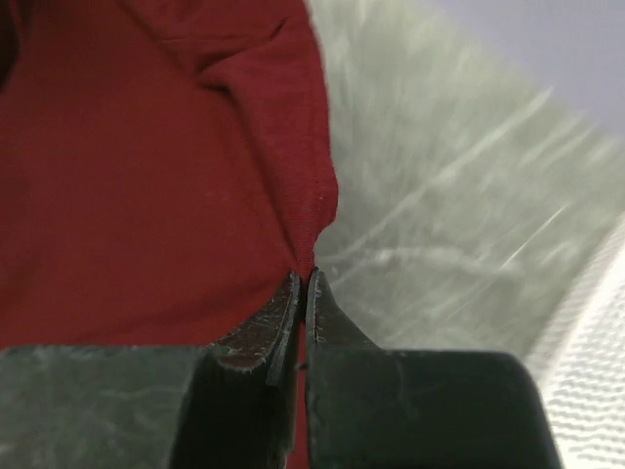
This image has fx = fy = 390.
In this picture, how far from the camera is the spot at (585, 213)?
0.424 m
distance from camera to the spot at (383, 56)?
0.443 m
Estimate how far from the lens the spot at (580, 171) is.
0.431 m
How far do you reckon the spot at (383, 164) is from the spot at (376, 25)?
0.170 m
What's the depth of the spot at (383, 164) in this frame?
0.424 m
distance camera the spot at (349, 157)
0.425 m
